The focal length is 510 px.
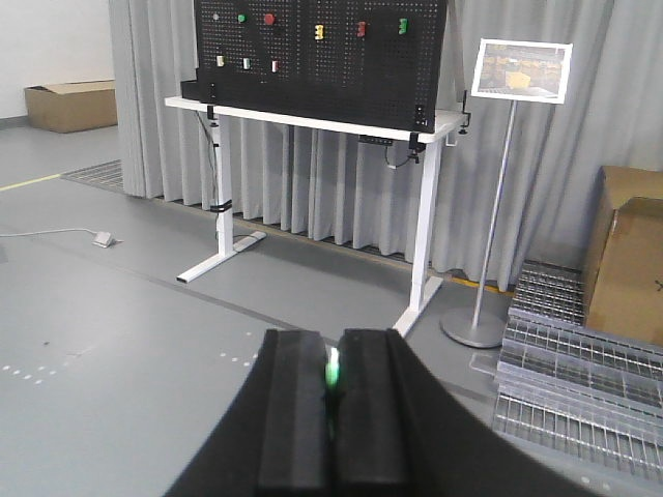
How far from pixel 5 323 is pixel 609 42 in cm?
256.8

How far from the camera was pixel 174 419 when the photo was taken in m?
1.564

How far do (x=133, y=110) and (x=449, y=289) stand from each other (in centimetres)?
214.1

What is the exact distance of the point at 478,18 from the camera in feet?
6.809

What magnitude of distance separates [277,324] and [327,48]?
1042mm

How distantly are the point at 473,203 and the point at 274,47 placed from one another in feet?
3.738

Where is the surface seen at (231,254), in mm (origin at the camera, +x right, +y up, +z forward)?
(-504, -111, 2589)

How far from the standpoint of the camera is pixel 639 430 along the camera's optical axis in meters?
1.542

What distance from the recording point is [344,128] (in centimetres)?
175.9

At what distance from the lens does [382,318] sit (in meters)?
2.126

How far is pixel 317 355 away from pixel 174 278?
2.382m

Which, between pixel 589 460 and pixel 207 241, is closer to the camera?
pixel 589 460

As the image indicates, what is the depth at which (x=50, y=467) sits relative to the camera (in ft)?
4.556

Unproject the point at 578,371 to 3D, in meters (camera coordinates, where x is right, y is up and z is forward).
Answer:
(0.801, -0.451, 1.672)

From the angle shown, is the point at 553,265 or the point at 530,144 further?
the point at 553,265

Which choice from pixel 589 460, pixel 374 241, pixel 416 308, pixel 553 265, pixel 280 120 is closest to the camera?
pixel 589 460

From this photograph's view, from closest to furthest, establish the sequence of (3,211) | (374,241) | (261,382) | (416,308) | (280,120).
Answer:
(261,382)
(280,120)
(416,308)
(374,241)
(3,211)

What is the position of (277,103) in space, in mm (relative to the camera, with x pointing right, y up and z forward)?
(-198, 475, 1878)

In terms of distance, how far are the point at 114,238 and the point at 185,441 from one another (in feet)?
5.128

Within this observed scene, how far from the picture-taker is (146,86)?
303.5 cm

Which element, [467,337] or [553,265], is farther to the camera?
[553,265]

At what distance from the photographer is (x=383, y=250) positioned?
260.1 centimetres

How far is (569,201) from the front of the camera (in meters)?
2.258
